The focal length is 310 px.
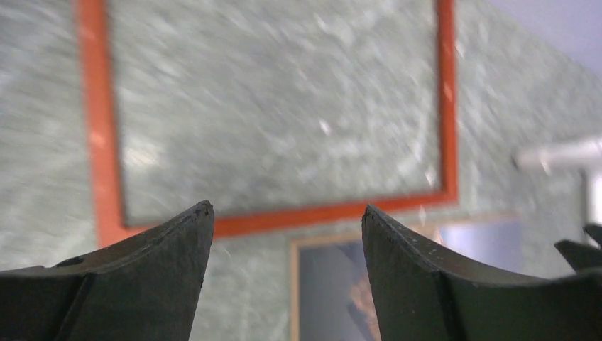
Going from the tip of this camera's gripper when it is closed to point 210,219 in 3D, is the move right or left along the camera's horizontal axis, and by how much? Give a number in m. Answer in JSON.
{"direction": "left", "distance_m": 0.036}

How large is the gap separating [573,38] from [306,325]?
0.612 metres

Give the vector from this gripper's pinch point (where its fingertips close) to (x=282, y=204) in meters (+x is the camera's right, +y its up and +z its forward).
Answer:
(-0.015, -0.019, 0.204)

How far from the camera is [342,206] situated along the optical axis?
38.2 centimetres

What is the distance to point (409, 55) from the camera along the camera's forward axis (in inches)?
16.26

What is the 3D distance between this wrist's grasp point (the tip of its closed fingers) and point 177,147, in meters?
0.204

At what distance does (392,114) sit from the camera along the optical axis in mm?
406

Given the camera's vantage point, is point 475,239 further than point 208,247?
Yes

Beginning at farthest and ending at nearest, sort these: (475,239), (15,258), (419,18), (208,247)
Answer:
1. (475,239)
2. (419,18)
3. (15,258)
4. (208,247)

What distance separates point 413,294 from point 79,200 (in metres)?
0.307

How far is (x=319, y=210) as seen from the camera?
37.0 cm

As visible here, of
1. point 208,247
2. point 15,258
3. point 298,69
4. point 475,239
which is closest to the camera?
point 208,247

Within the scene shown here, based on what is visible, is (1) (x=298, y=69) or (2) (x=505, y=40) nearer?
(1) (x=298, y=69)

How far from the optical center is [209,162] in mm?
322

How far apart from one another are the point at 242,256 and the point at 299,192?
0.096 metres

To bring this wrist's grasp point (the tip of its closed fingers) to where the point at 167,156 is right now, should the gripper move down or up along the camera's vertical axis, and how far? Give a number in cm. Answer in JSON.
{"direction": "up", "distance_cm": 3.3}

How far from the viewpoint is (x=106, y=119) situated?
28.2 cm

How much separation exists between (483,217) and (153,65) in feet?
1.639

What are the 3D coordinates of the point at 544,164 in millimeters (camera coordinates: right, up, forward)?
(364, 12, 452)

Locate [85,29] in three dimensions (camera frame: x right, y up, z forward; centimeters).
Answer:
(-19.3, 12.8, 27.2)

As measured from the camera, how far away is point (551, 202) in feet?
1.775

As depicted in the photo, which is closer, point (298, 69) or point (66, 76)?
point (66, 76)

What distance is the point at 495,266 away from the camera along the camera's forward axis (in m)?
0.491

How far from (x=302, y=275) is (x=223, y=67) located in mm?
252

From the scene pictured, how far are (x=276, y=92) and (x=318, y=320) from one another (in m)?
0.278

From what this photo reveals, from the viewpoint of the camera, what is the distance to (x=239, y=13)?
0.328 meters

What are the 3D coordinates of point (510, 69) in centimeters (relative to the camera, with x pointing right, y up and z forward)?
(33.9, 16.6, 48.8)
